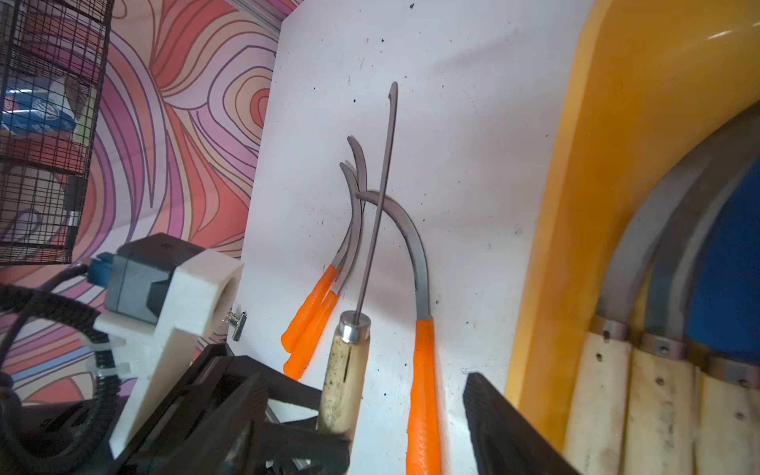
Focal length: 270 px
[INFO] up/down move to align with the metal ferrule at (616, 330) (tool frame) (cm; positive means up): -2.1
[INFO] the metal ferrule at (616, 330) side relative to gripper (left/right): right
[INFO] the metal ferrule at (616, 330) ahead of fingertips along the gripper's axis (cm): 4.9
